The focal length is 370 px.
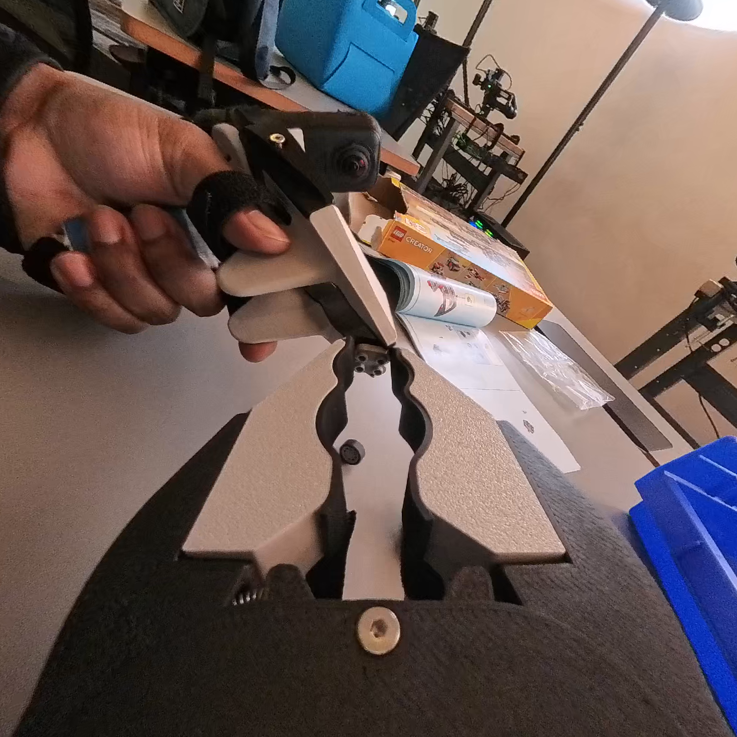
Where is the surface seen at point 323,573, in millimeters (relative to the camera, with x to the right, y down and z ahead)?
(-20, 95, 166)

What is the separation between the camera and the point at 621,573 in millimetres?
60

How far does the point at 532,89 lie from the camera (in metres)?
3.060

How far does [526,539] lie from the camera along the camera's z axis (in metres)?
0.065

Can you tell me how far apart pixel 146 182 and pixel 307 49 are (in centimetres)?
142.5

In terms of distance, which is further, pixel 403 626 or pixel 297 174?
pixel 297 174

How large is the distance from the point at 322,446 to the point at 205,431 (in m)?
0.129

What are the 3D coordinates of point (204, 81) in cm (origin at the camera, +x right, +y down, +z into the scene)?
(-34.1, -59.7, 80.1)

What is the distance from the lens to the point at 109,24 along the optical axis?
10.573ft

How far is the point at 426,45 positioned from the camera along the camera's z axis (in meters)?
1.291

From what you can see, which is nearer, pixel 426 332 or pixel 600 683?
pixel 600 683

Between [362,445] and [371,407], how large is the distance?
3.7 cm

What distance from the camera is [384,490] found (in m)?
0.215

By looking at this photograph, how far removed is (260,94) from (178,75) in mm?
224

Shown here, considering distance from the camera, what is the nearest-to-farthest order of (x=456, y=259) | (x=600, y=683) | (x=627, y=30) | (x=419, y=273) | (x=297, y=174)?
(x=600, y=683) < (x=297, y=174) < (x=419, y=273) < (x=456, y=259) < (x=627, y=30)

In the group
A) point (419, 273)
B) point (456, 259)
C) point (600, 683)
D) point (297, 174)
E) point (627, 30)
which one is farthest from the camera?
point (627, 30)

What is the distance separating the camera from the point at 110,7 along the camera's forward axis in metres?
3.559

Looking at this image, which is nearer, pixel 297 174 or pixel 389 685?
pixel 389 685

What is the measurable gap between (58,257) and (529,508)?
19.7 centimetres

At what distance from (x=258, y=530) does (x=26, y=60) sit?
22.4 centimetres

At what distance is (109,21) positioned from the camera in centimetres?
327.8

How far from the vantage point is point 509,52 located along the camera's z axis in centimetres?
325.3

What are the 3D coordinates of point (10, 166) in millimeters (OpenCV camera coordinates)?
(-151, -85, 163)
